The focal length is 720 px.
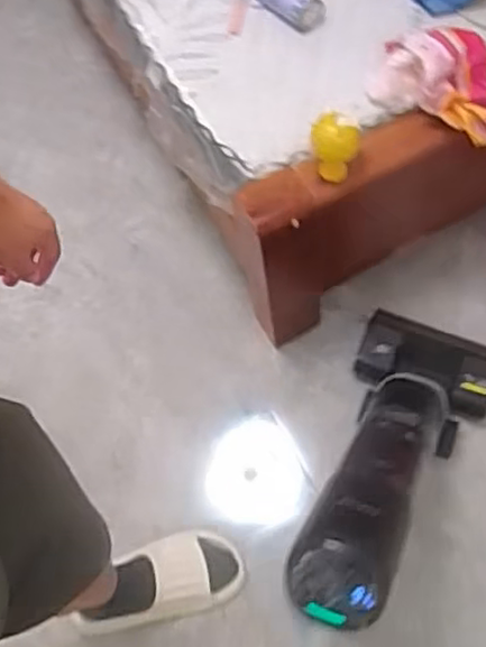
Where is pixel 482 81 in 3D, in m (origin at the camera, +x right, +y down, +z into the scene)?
(0.411, -0.416, 1.163)

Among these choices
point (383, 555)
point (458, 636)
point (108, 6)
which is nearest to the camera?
point (383, 555)

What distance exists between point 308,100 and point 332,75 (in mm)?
67

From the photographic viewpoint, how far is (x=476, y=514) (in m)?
1.382

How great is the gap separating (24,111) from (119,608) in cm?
134.9

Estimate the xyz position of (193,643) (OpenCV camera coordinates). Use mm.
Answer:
(-81, 550, 1388)

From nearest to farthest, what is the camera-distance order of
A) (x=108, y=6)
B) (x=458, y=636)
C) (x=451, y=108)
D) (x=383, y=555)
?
(x=383, y=555) < (x=451, y=108) < (x=458, y=636) < (x=108, y=6)

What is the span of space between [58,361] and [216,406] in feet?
1.199

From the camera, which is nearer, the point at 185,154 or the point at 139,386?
the point at 185,154

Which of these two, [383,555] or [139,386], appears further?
[139,386]

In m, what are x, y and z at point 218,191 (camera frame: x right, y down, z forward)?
(-0.044, -0.241, 1.287)

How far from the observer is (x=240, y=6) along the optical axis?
4.456ft

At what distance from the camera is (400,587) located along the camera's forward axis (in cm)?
134.0

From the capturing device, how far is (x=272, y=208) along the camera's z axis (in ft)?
3.770

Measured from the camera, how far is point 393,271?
5.227 ft

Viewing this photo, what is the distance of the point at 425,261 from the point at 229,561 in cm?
74.0

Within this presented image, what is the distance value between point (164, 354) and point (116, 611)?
502 mm

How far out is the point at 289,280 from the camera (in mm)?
1515

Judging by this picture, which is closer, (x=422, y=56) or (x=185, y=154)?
(x=422, y=56)

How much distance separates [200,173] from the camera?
131.9cm

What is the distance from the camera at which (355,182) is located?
46.82 inches

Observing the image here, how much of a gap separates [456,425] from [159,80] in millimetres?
897

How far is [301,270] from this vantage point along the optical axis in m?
1.499
